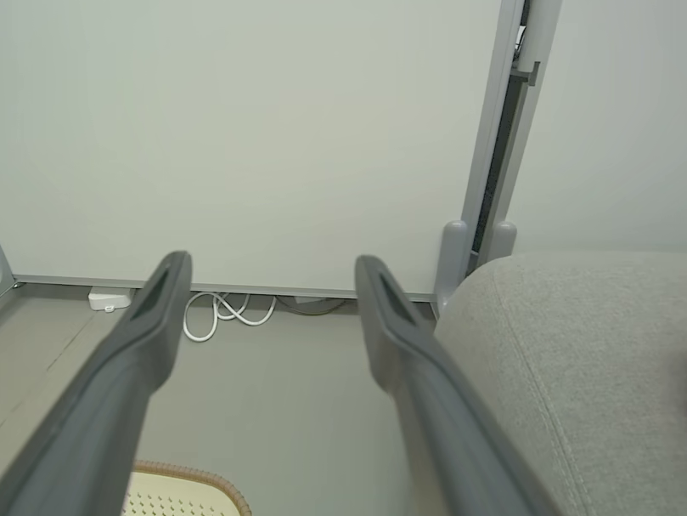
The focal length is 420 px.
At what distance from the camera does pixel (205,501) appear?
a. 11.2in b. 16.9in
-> b
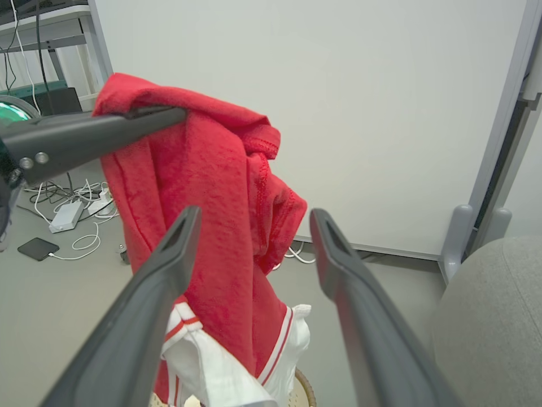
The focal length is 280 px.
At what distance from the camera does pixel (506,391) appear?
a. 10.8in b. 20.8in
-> a
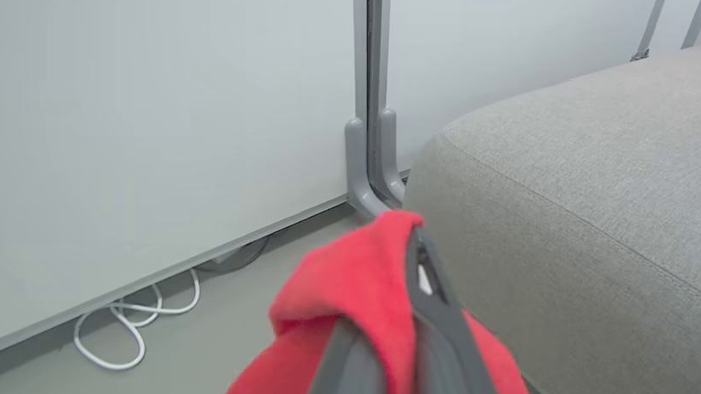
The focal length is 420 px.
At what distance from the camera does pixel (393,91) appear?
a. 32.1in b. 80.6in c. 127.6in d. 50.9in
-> a
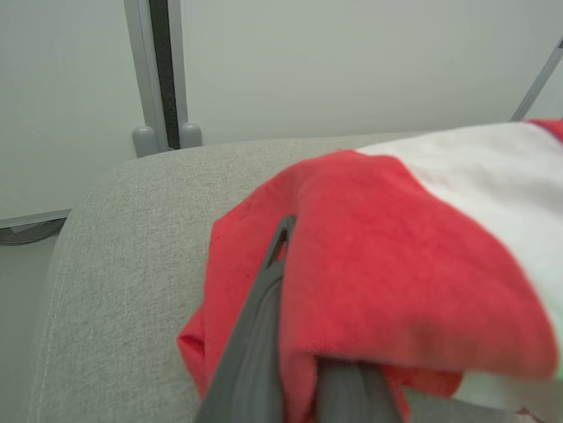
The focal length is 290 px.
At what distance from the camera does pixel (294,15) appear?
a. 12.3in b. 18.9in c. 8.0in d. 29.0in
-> b
